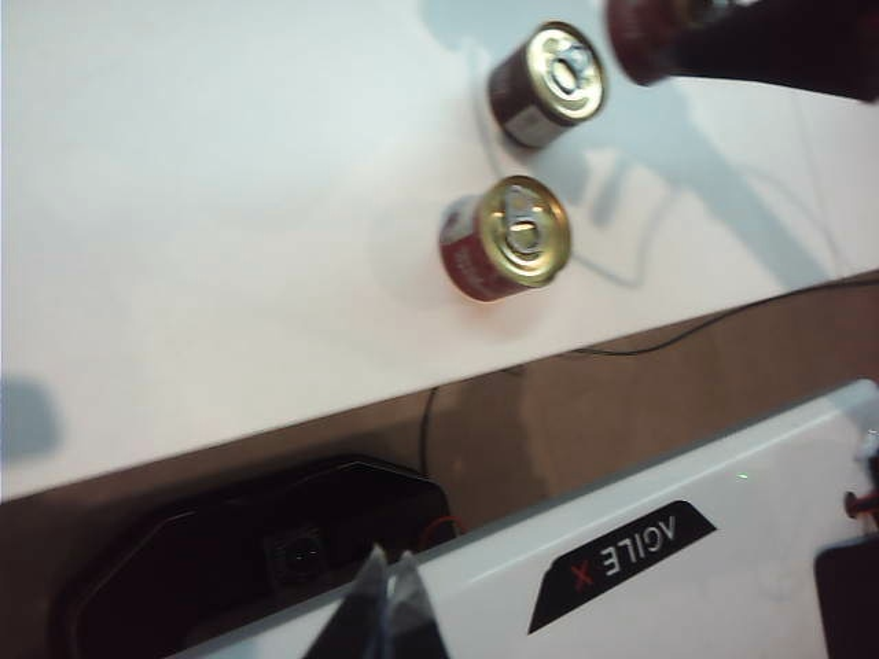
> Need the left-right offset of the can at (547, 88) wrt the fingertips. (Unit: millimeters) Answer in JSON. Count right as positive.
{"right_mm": 54}
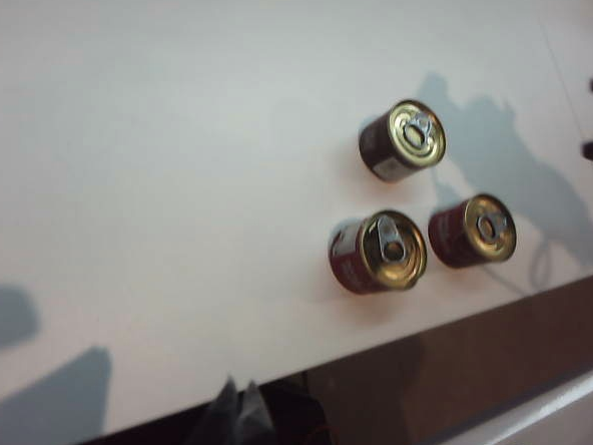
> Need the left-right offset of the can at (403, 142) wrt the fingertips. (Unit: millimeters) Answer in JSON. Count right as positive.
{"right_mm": 91}
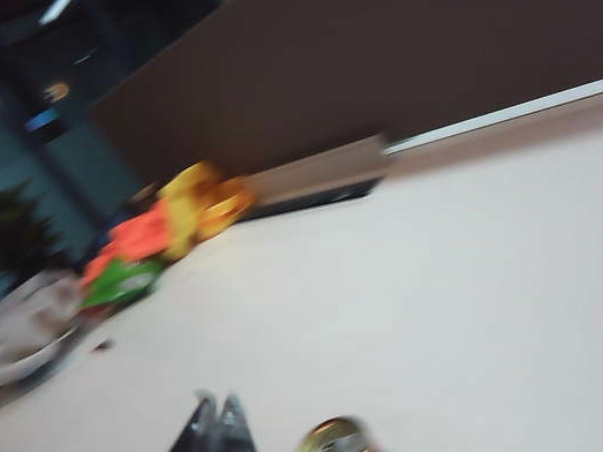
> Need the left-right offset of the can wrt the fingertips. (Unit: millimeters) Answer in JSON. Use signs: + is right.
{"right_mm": 47}
